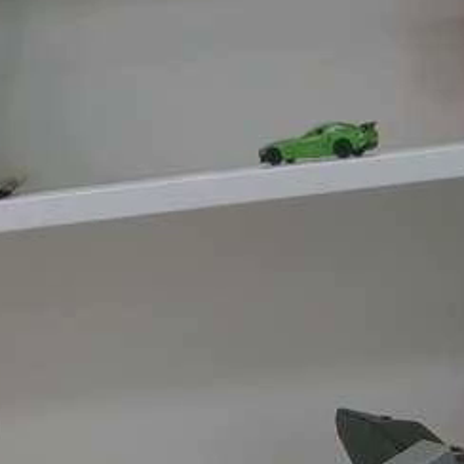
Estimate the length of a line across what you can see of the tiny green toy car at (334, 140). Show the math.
True span ~ 7.9 cm
Edges: (262, 148), (377, 136)
Apparent span = sqrt((377 - 262)**2 + (148 - 136)**2) = 116 px
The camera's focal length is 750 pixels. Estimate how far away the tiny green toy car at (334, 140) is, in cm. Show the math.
Depth = focal length * true span / apparent span = 750 * 7.9 / 116 = 51.1 cm
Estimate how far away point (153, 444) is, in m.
0.715
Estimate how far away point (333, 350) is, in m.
0.708
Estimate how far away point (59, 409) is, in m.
0.709
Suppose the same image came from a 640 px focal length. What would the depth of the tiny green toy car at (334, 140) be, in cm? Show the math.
Depth = focal length * true span / apparent span = 640 * 7.9 / 116 = 43.6 cm
